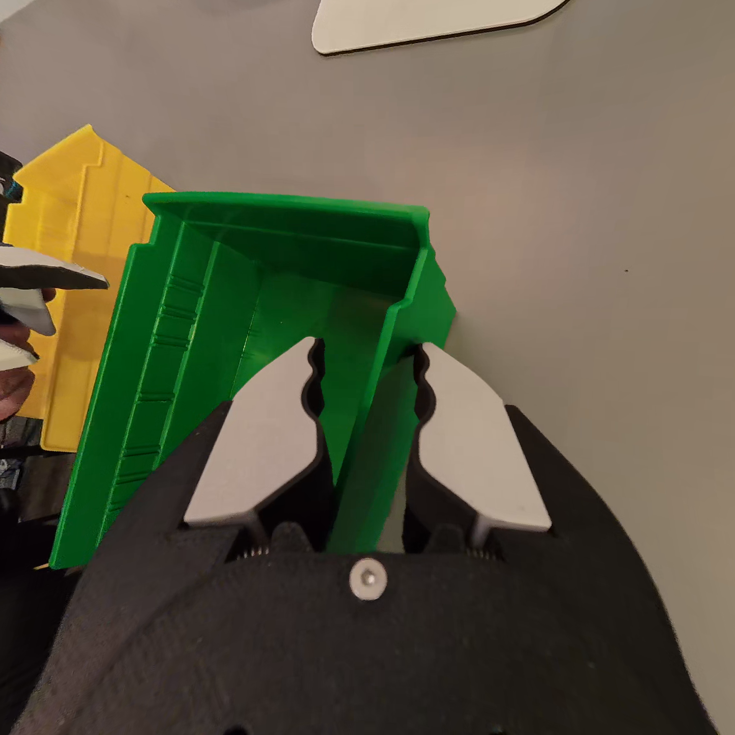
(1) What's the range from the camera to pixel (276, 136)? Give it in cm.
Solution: I'd say 30.2 cm.
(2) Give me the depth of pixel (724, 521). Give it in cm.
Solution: That's 13.4 cm.
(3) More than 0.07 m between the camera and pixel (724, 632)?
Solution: yes
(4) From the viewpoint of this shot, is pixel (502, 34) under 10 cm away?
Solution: no
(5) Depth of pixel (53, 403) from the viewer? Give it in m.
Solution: Around 0.261 m.
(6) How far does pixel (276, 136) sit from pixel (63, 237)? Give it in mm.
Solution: My estimate is 327 mm.
